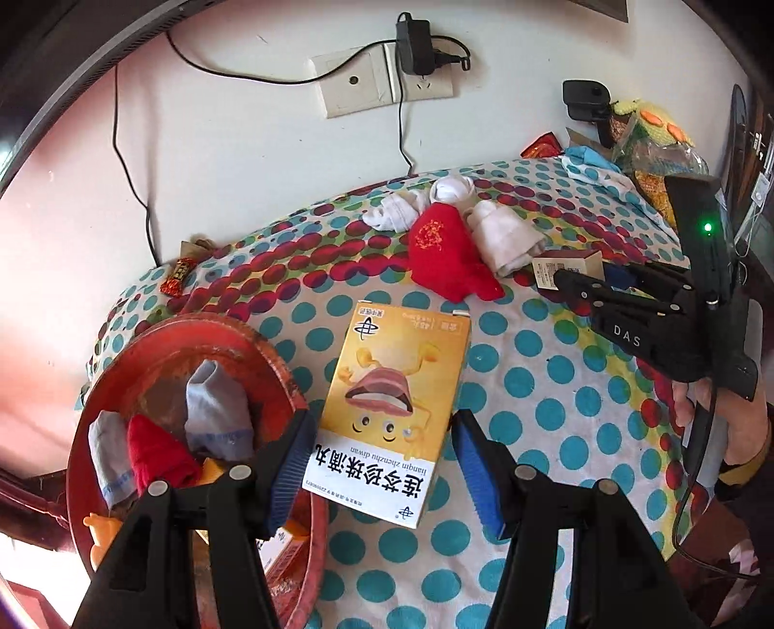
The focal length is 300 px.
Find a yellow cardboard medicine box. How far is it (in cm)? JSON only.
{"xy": [393, 387], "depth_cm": 10.9}
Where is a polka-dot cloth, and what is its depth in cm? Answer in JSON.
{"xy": [576, 409], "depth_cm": 18.0}
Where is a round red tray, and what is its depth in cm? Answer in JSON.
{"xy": [146, 379], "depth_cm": 25.1}
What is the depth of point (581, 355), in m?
0.20
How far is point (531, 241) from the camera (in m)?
0.23
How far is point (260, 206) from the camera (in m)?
0.34
